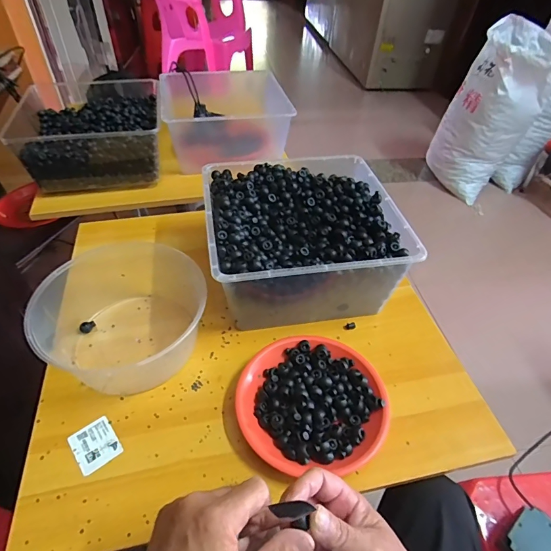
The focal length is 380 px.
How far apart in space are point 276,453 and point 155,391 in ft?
0.63

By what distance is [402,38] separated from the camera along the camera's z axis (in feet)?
7.13

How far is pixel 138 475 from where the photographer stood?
0.45m

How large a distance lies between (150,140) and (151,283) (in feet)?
1.09

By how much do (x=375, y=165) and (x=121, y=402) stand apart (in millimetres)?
1694

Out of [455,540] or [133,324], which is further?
[133,324]

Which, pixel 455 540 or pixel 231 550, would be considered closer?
pixel 231 550

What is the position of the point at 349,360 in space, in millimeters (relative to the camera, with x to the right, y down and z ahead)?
(106, 121, 538)

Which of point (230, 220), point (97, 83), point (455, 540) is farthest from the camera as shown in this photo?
point (97, 83)

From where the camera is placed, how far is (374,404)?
0.49m

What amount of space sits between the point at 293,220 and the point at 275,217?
0.03 m

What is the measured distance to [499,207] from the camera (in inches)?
63.42

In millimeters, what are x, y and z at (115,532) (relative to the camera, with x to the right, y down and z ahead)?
(-174, 281, 409)

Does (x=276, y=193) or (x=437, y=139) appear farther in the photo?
(x=437, y=139)

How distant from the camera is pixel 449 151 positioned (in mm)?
1607

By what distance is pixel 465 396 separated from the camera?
527 millimetres

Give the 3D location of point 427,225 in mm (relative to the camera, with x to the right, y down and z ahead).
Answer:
(607, -199, 1526)

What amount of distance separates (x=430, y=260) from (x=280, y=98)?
825 mm

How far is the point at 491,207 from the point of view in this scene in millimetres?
1613

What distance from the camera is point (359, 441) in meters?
0.46

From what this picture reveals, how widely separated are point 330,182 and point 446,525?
51.2cm

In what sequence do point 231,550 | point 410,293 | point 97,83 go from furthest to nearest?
point 97,83, point 410,293, point 231,550

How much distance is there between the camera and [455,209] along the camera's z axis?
62.74 inches
